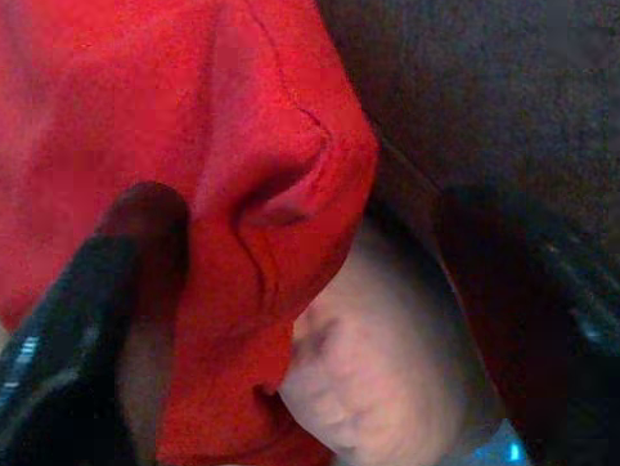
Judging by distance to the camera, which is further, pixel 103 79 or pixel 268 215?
pixel 103 79

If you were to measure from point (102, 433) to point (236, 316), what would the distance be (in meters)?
0.047

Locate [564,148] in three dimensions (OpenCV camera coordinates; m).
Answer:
(0.059, -0.020, 0.124)

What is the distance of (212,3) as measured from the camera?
0.349 feet

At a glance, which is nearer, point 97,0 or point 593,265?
point 593,265

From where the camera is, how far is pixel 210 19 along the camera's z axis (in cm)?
10.5

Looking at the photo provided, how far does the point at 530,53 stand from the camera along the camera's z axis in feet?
0.399

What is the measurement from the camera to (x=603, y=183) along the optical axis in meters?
0.120

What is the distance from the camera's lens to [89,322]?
0.060 metres

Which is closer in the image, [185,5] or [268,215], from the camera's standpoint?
[268,215]

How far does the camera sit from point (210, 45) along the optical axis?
104 millimetres

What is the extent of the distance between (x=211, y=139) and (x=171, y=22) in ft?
0.102

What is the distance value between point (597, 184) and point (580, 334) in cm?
6.9

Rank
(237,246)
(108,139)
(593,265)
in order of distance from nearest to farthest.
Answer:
(593,265) → (237,246) → (108,139)

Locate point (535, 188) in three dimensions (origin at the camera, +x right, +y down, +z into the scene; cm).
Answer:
(5.6, -1.1, 13.2)

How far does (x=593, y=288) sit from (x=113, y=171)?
0.314 feet

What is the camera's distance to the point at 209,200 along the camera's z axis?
8.8 centimetres

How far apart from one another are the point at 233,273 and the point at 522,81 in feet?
0.274

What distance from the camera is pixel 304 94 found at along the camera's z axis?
86 millimetres

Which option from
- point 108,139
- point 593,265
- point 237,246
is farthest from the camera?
point 108,139

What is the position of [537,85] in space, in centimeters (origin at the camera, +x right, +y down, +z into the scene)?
(5.3, -3.5, 12.3)

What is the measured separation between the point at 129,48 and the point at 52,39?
0.027 meters

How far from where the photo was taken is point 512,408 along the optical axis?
80mm
